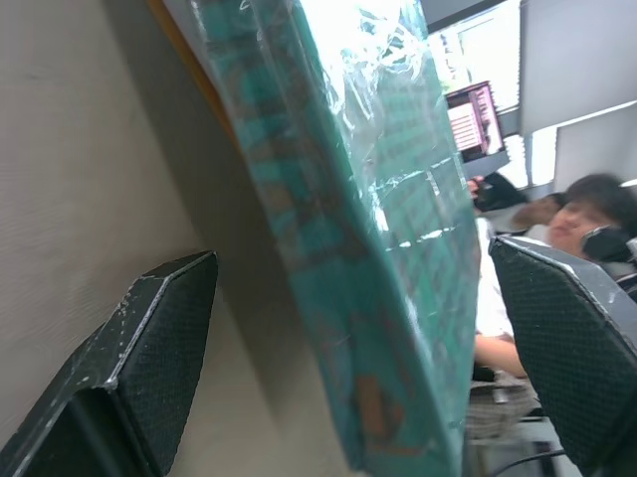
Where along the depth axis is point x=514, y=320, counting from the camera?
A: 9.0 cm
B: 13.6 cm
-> A
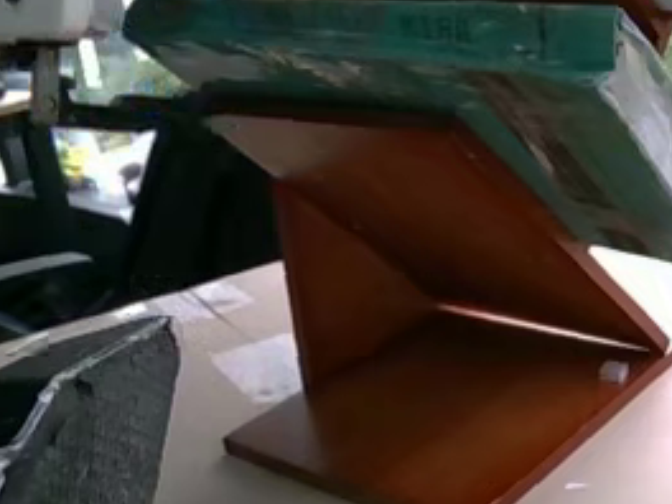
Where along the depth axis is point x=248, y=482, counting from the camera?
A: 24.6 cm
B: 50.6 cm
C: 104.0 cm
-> B
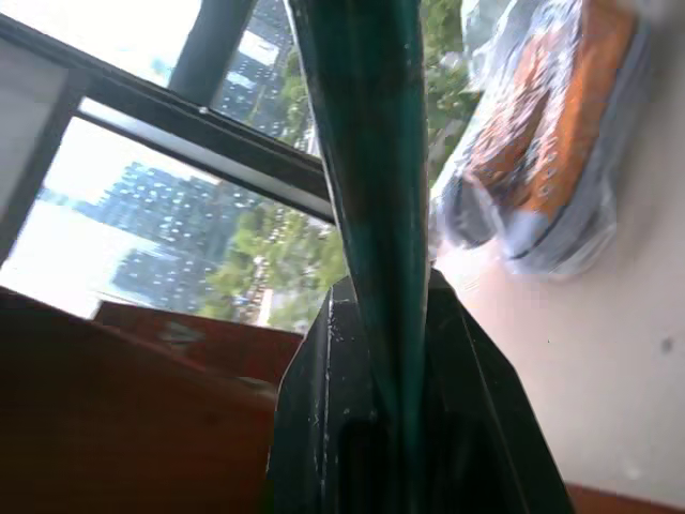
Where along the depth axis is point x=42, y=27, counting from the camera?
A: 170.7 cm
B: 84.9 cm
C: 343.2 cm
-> B
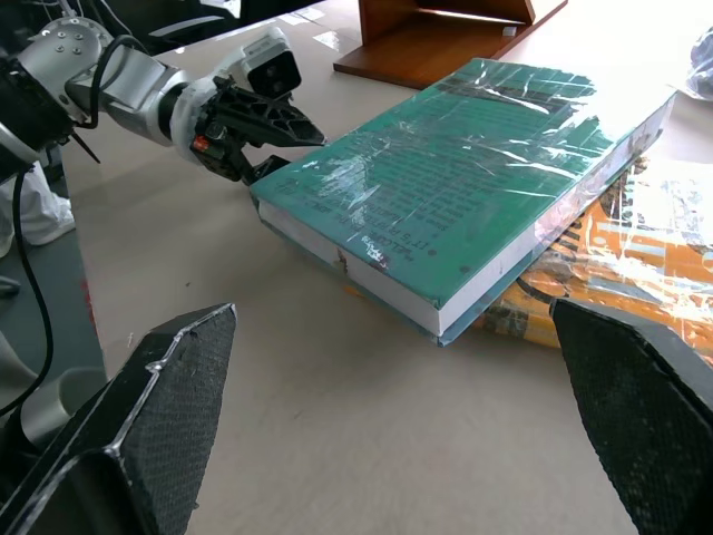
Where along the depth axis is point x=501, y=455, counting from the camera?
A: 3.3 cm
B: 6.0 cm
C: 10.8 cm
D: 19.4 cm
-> D
